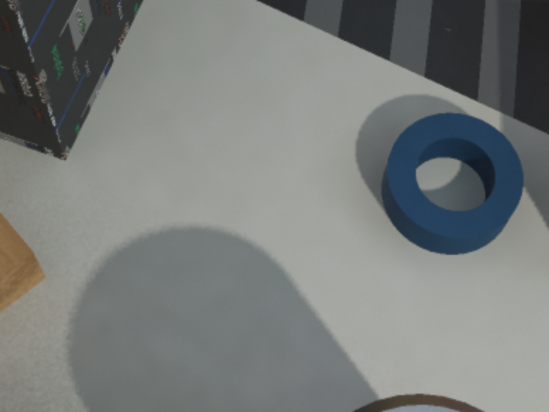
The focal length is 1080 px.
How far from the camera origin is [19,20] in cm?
34.5

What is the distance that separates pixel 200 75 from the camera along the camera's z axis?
1.516ft

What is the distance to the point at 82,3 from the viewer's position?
399 millimetres

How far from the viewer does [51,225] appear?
17.07 inches

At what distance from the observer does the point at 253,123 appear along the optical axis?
454 millimetres

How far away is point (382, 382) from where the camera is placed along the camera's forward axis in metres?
0.414

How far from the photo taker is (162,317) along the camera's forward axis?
421 millimetres

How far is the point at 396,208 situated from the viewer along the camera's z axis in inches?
16.75

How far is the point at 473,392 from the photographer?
414 millimetres
